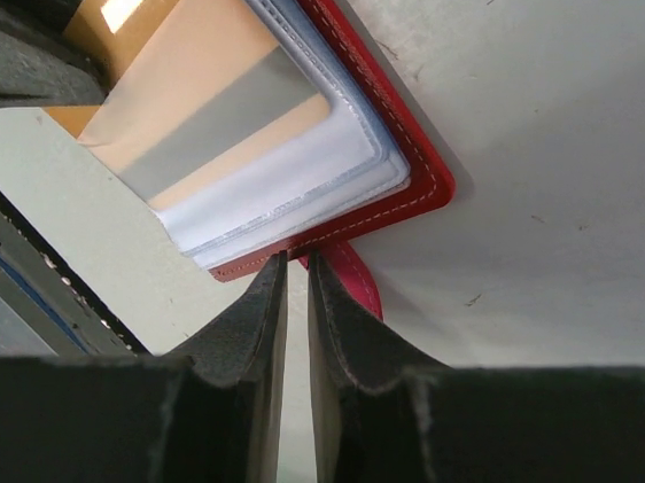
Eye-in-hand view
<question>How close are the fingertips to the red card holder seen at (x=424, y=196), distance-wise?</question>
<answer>The gap is 5.0 centimeters.</answer>
